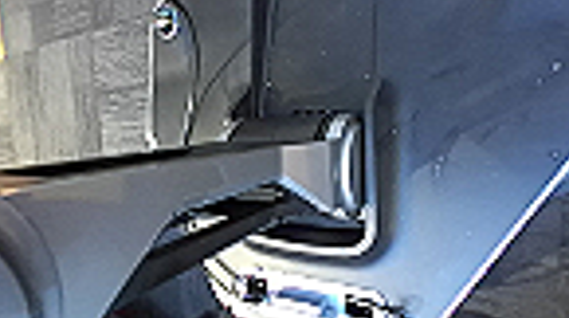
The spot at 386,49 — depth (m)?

The depth is 0.430 meters.

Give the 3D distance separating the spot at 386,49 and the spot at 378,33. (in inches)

0.9 inches

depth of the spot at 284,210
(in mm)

327 millimeters, roughly.

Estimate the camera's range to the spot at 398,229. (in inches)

Estimated at 16.6 inches.

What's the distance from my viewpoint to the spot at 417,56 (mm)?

Somewhere near 411 millimeters.

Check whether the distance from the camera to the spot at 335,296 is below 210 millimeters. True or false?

false

